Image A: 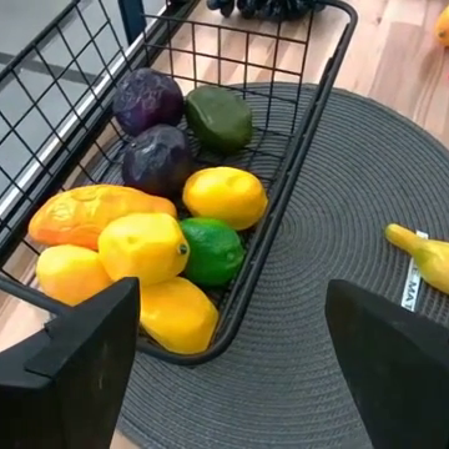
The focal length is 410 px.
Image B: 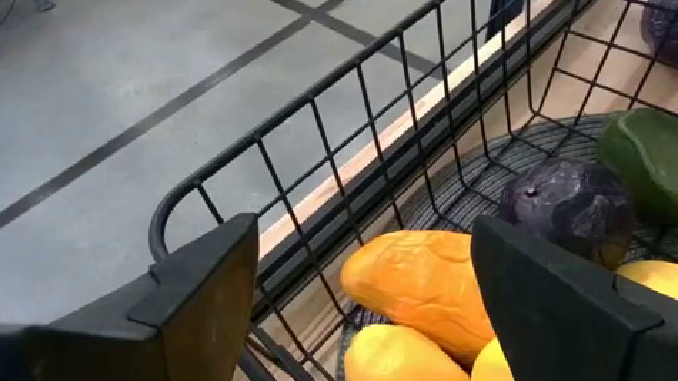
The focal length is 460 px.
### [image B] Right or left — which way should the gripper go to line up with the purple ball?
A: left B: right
B

